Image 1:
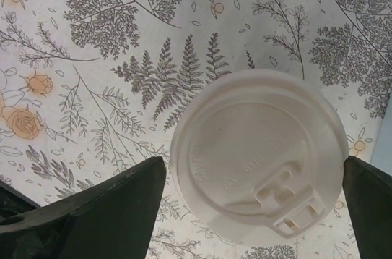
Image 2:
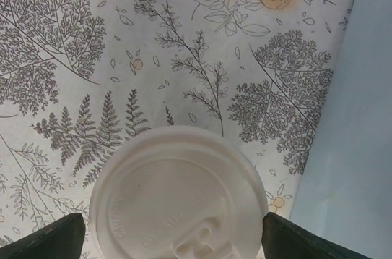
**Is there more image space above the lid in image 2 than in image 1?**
yes

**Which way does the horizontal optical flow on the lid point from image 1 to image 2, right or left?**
left

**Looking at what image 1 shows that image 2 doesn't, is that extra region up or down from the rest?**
down

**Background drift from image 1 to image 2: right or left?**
left

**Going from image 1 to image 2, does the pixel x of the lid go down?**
yes

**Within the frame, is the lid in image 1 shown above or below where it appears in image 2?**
above

